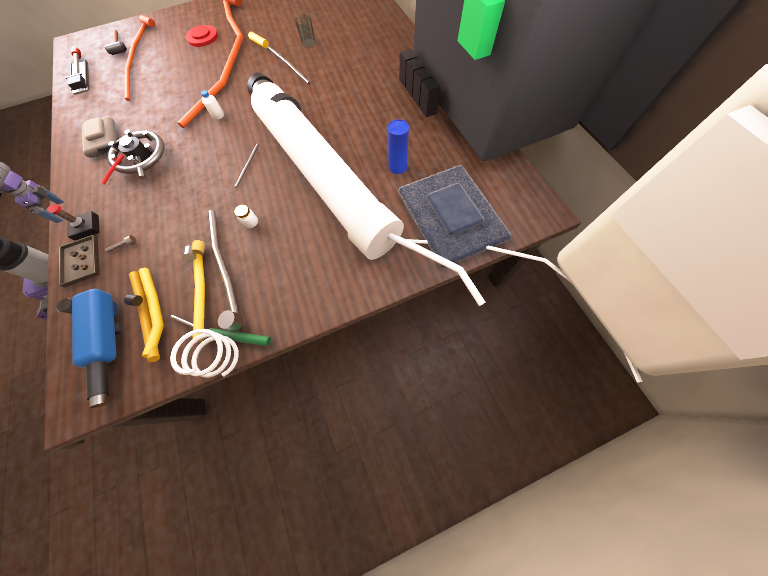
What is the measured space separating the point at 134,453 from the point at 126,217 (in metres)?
1.349

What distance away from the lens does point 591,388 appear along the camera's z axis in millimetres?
1691

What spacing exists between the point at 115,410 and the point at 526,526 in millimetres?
1676

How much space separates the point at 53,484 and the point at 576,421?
2.991 metres

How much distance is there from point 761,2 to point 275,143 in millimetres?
1734

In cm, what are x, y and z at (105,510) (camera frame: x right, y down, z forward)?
(-152.1, 121.5, 155.5)

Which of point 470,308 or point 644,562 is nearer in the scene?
point 644,562

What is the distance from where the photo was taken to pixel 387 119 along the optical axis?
1.532 m

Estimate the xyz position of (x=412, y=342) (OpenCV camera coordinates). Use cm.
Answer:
(18.3, 35.1, 183.2)

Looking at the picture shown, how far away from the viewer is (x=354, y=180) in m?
1.162

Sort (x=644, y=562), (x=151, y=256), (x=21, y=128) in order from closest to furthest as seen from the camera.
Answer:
(x=644, y=562), (x=151, y=256), (x=21, y=128)

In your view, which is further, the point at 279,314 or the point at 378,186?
the point at 378,186

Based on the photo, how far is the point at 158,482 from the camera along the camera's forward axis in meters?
1.595

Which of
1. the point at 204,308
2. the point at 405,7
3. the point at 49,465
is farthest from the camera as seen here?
the point at 405,7

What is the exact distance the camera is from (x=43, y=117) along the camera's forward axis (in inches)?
109.29

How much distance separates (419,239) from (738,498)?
131.1 centimetres

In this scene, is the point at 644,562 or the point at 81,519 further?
the point at 81,519

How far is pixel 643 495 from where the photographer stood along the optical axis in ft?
3.477

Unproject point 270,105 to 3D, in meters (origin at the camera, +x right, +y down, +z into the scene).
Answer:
(-0.537, -0.864, 1.348)

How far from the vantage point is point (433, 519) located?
1486 millimetres

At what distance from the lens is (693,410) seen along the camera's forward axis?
4.692ft

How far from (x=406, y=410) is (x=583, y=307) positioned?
1.319 meters

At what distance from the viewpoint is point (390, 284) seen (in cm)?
117.6
